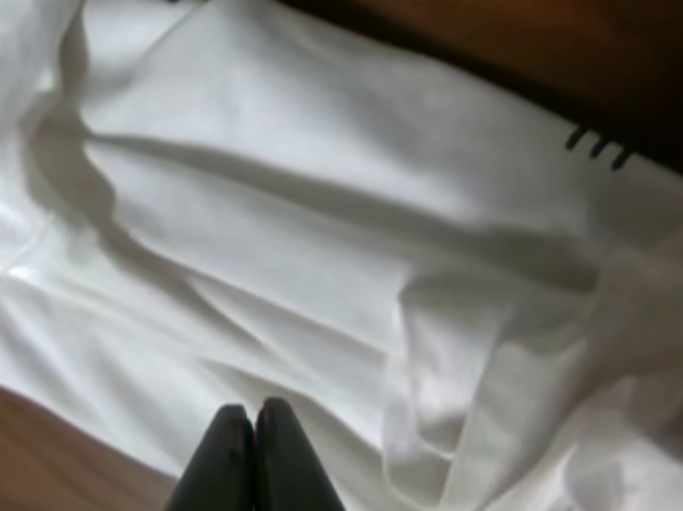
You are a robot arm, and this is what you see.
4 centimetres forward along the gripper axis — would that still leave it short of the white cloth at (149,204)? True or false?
true
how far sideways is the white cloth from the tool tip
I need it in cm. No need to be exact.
Best guess: 3 centimetres left.
